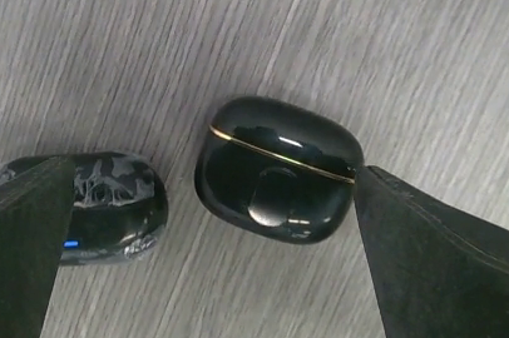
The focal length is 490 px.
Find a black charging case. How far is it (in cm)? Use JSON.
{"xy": [276, 164], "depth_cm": 15.4}
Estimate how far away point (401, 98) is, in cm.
17.0
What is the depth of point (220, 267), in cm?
18.5
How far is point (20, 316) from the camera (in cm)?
11.2
